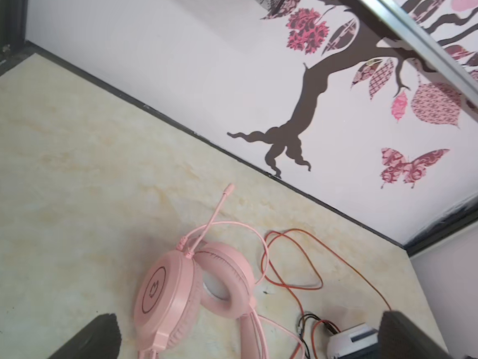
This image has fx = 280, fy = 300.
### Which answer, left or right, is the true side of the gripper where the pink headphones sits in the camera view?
left

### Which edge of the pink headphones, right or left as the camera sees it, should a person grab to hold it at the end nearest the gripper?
right

